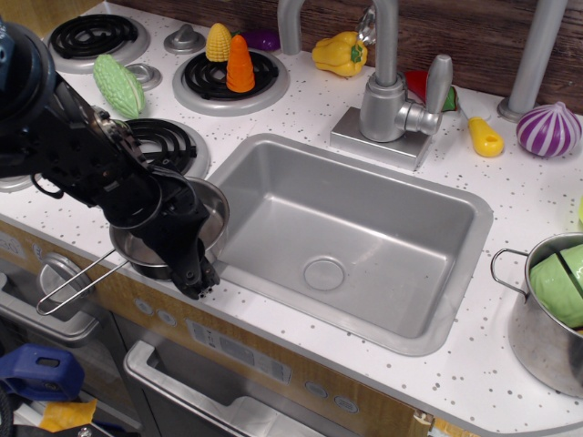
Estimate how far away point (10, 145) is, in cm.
24.0
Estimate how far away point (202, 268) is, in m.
0.388
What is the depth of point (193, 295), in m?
0.412
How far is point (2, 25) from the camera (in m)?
0.204
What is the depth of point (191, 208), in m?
0.374
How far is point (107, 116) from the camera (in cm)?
30.1
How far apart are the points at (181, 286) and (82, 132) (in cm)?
15.8
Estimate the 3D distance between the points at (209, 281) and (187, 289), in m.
0.033
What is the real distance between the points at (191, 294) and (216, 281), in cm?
2.2
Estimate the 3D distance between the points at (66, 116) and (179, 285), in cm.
16.3
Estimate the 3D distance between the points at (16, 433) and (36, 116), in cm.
14.8
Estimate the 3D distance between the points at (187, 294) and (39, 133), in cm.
18.7
